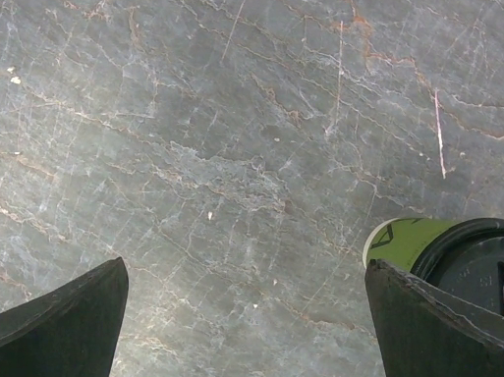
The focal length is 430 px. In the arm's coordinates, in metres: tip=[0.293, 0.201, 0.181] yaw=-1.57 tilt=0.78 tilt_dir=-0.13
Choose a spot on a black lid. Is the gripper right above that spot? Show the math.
Black lid: at (499, 270)
Spot straight below the gripper: (218, 215)
Gap right in the picture ≈ 0.142 m
Gap up in the picture ≈ -0.018 m
Picture right, in the arm's axes = (cos(yaw), sin(yaw)) = (cos(-1.57), sin(-1.57)) = (0.001, -1.000)
Picture up, in the arm's axes = (-sin(yaw), cos(yaw)) = (1.000, 0.001)
Move = gap right × picture right + gap up × picture up = 0.142 × (0.001, -1.000) + (-0.018) × (1.000, 0.001) = (-0.018, -0.142) m
Goal = tip + move = (0.293, 0.201) + (-0.018, -0.142) = (0.275, 0.059) m
Distance to move = √((-0.018)² + (-0.142)²) = 0.143 m
Lined up (within 0.02 m)? 0.143 ≥ 0.02, so no
